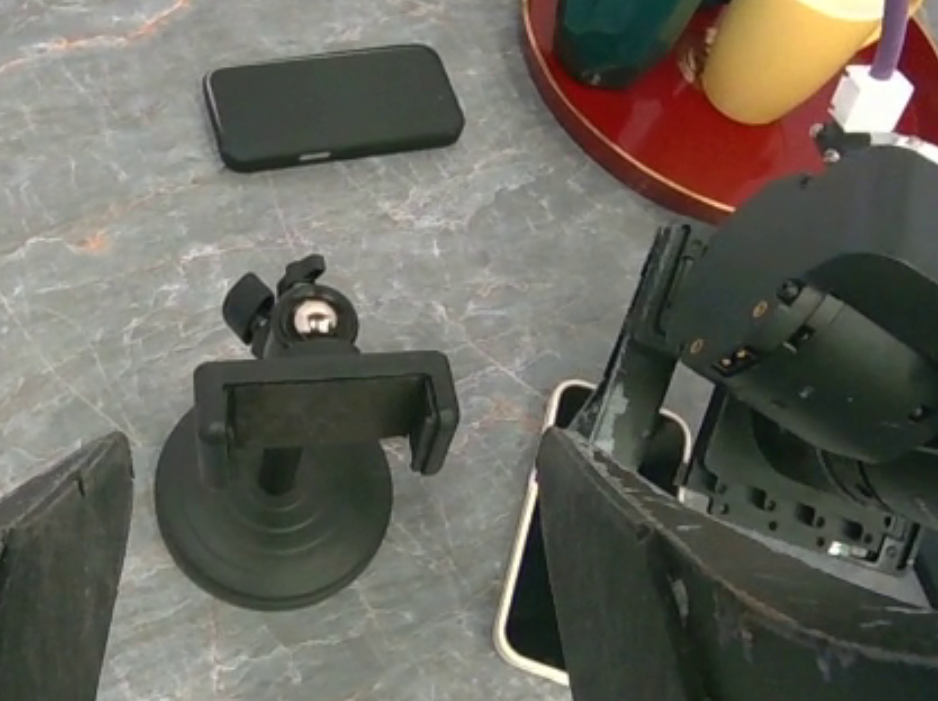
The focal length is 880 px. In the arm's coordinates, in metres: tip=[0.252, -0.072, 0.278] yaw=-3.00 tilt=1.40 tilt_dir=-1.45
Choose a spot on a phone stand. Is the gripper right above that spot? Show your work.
Phone stand: at (275, 481)
Where the gripper would land: (268, 694)
Gap right in the image ≈ -0.001 m
Gap up in the image ≈ 0.084 m
Image right, in the arm's axes = (cos(yaw), sin(yaw)) = (cos(-3.00), sin(-3.00)) = (-0.990, -0.141)
Image up, in the arm's axes = (-sin(yaw), cos(yaw)) = (0.141, -0.990)
Move = gap right × image right + gap up × image up = -0.001 × (-0.990, -0.141) + 0.084 × (0.141, -0.990) = (0.013, -0.083) m
New position = tip + move = (0.252, -0.072) + (0.013, -0.083) = (0.265, -0.155) m
Distance to move = √(0.013² + (-0.083)²) = 0.084 m
Lined up (within 0.02 m)? 0.084 ≥ 0.02, so no
